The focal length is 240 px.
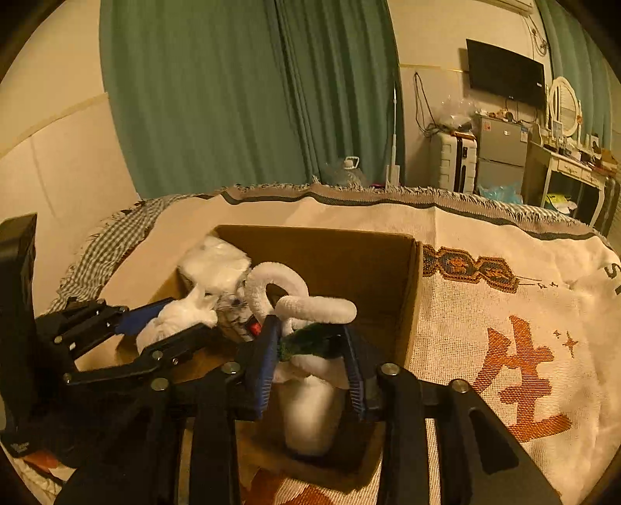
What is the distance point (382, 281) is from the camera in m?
0.221

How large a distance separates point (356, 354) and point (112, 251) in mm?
706

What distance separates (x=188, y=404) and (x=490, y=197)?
1.539 meters

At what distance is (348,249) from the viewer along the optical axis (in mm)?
213

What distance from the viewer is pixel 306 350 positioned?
0.378 feet

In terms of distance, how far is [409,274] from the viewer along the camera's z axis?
0.194 metres

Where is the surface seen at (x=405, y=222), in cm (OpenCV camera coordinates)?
(15.5, -6.1, 35.9)

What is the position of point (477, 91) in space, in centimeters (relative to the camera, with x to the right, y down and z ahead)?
(126.0, -126.5, 110.7)

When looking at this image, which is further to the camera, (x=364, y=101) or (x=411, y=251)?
(x=364, y=101)

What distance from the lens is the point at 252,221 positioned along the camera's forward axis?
44.8cm

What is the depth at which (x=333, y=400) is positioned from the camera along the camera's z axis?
0.501ft

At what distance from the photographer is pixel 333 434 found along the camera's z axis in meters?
0.147

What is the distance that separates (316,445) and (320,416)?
27mm

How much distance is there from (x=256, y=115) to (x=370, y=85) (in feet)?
3.156

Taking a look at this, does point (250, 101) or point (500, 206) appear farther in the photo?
point (250, 101)

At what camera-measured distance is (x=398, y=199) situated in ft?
1.367

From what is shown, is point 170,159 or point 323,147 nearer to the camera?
point 170,159
